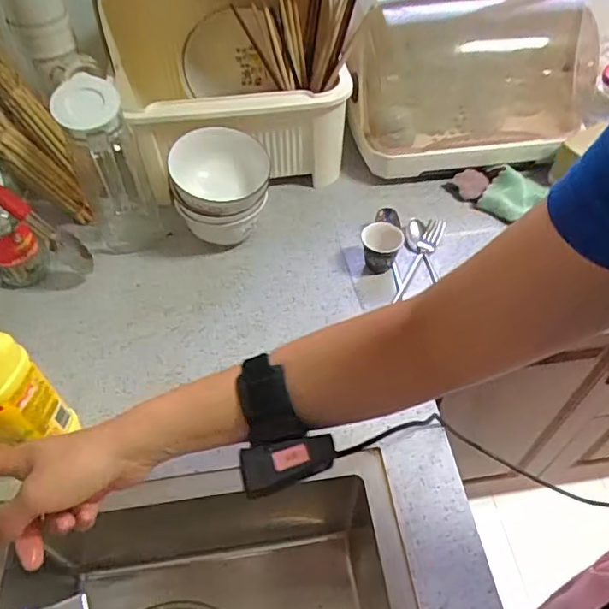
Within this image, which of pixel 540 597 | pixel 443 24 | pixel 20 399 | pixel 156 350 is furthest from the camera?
pixel 540 597

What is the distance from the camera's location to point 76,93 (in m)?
0.59

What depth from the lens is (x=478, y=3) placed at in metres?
0.93

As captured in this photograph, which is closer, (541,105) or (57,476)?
(57,476)

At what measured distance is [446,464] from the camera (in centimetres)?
54.5

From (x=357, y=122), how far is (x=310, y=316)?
358mm

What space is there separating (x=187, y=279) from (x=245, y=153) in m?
0.18

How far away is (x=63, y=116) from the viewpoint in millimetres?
577

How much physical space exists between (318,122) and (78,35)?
0.34 m

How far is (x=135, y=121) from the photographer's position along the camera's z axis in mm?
682

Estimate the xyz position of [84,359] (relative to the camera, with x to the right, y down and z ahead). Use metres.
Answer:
(-0.264, 0.066, 0.628)

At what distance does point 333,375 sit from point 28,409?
0.28 m

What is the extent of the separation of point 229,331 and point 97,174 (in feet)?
0.81

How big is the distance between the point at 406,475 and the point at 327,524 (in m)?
0.16

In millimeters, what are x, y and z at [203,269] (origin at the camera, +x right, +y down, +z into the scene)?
(-137, -47, 711)

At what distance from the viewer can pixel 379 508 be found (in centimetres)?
52.1

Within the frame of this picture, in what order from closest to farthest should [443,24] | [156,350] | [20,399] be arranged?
[20,399] → [156,350] → [443,24]

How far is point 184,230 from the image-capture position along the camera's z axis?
2.499 feet

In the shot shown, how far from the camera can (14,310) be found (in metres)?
0.67

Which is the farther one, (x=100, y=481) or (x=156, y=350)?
(x=156, y=350)

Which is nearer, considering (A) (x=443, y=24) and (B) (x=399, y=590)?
(B) (x=399, y=590)

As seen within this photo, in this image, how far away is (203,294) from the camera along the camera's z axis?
2.239 ft

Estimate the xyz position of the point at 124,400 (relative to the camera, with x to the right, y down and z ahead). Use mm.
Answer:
(-206, 110, 599)
